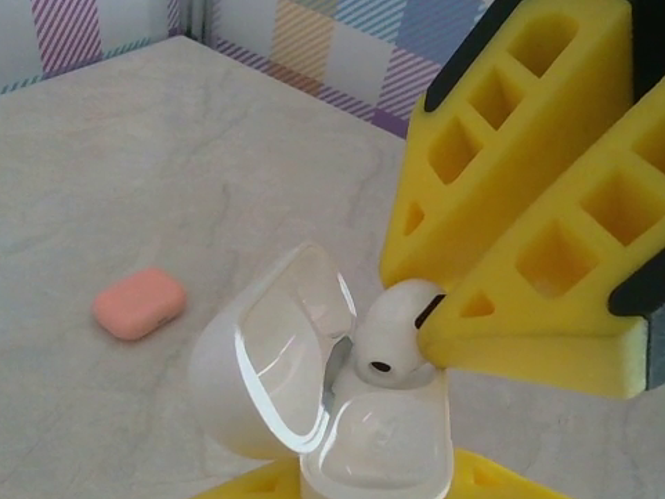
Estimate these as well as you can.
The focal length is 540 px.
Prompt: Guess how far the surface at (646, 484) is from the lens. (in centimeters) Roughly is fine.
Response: Its depth is about 37 cm.

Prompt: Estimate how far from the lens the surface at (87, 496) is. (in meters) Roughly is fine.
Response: It's about 0.30 m away.

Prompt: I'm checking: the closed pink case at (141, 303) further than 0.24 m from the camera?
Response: yes

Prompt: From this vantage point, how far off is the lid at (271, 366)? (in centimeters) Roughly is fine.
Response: 8 cm.

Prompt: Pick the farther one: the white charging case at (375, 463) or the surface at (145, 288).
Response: That's the surface at (145, 288).

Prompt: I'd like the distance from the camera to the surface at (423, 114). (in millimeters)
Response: About 107 mm from the camera.

